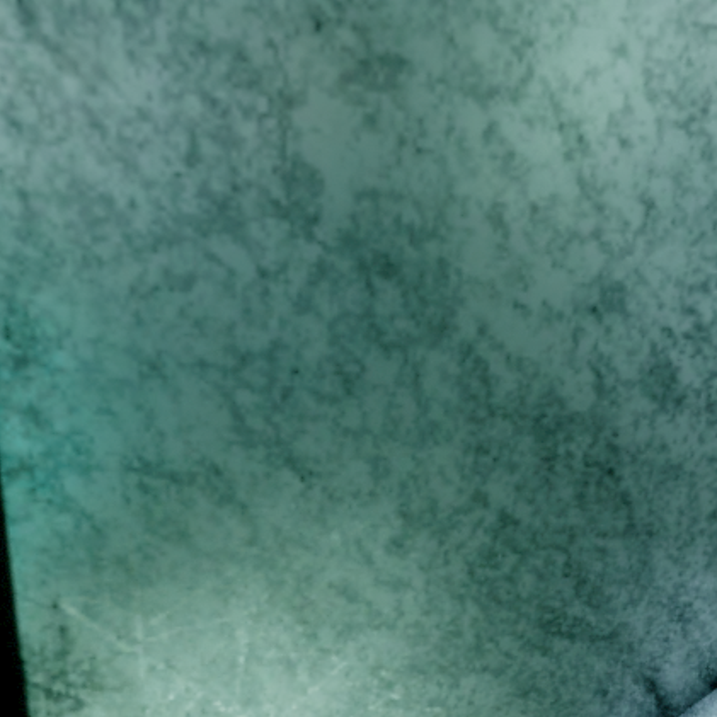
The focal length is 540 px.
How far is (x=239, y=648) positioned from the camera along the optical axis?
0.71 meters

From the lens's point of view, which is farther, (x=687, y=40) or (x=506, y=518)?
(x=506, y=518)

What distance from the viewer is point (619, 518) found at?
681 mm

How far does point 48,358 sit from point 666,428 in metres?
0.69

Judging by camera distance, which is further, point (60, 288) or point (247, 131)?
point (60, 288)

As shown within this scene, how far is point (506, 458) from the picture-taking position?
2.11 feet

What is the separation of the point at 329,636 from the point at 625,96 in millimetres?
710

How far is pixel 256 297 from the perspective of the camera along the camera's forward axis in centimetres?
57

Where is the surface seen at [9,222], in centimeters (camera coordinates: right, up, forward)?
(-32, 13, 53)

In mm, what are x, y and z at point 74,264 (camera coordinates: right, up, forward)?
(-271, 93, 548)

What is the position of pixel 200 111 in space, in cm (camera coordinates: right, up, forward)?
(-14, 23, 51)

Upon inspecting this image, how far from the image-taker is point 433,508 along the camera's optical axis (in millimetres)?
661

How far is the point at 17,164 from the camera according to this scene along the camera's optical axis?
52cm

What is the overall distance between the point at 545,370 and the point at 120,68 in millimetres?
521

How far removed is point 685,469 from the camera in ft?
2.18

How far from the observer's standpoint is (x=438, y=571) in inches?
27.2

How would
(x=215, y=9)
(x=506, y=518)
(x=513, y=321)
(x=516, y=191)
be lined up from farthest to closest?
1. (x=506, y=518)
2. (x=513, y=321)
3. (x=516, y=191)
4. (x=215, y=9)

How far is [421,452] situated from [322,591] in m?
0.22

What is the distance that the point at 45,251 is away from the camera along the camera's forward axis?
54 cm

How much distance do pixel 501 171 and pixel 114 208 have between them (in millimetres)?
380

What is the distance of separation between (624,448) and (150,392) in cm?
55

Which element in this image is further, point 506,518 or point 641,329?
point 506,518

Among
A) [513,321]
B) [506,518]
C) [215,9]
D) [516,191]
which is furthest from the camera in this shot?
[506,518]
